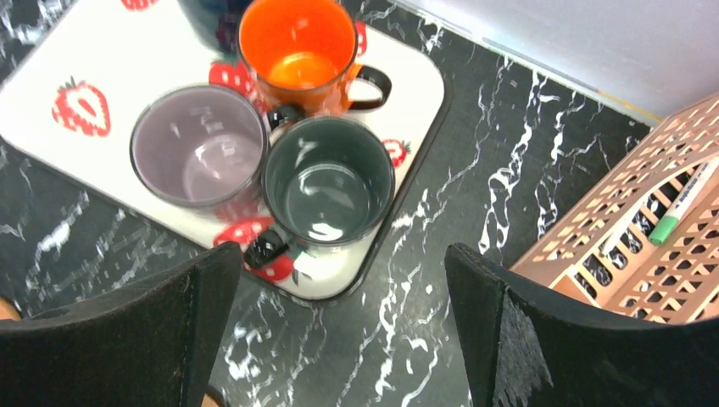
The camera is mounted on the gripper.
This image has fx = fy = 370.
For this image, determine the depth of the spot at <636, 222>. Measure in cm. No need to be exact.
36 cm
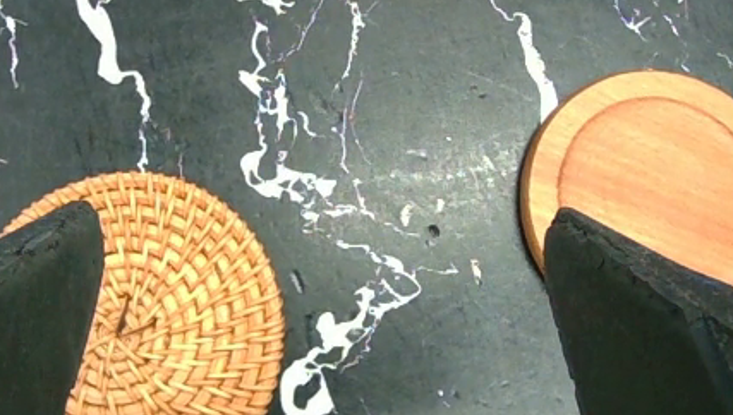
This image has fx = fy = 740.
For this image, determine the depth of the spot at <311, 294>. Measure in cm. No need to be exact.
24 cm
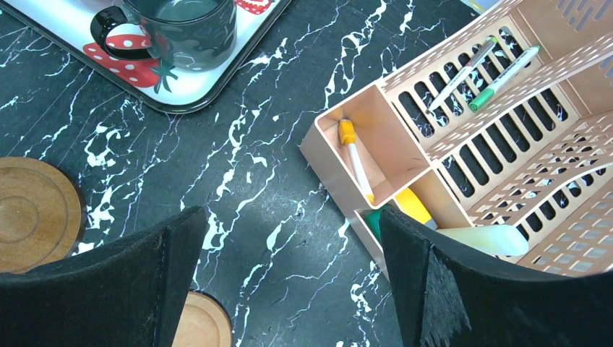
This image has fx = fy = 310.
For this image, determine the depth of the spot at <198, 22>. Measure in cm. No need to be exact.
24 cm
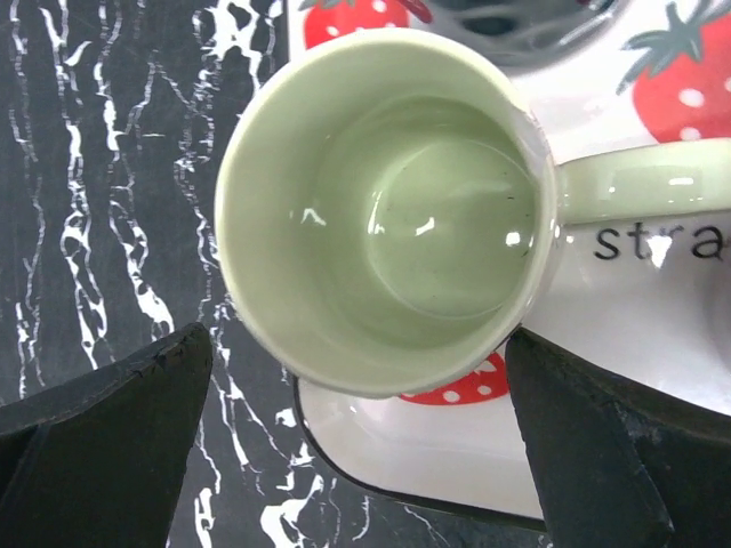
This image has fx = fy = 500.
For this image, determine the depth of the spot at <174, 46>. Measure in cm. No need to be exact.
26 cm
